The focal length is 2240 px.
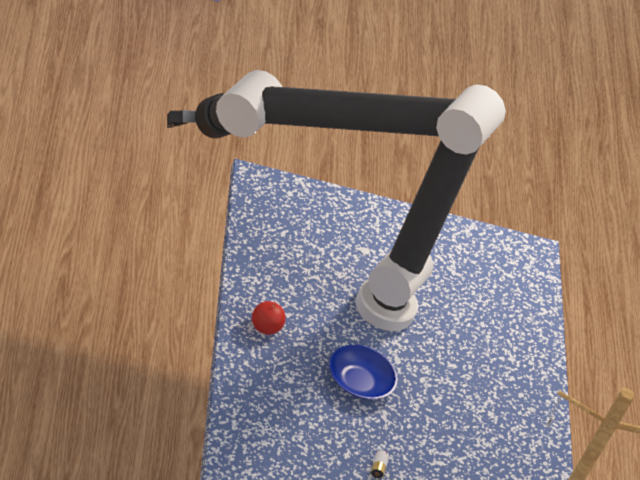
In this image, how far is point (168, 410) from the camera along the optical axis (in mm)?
5004

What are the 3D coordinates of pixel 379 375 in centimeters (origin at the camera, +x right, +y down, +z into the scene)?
(11.6, 26.4, 437.2)

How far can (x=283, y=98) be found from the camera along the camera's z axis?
424.2 centimetres

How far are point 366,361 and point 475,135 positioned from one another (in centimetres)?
53.9

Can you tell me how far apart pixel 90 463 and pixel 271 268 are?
2.179 ft

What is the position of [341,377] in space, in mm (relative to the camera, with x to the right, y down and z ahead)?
(42, 266, 4341)

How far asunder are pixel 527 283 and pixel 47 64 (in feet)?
5.280

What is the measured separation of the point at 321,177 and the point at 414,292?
4.426 ft

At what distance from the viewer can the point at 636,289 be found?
579.2 cm

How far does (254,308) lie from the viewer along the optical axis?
4.357m

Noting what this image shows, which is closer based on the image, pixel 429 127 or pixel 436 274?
pixel 429 127

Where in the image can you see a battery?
[379, 464]

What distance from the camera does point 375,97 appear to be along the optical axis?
4.203 m

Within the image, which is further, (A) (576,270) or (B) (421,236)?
(A) (576,270)

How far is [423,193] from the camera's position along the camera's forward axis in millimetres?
4280

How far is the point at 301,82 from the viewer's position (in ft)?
19.621

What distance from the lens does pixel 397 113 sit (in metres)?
4.178

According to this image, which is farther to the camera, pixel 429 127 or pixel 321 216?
pixel 321 216
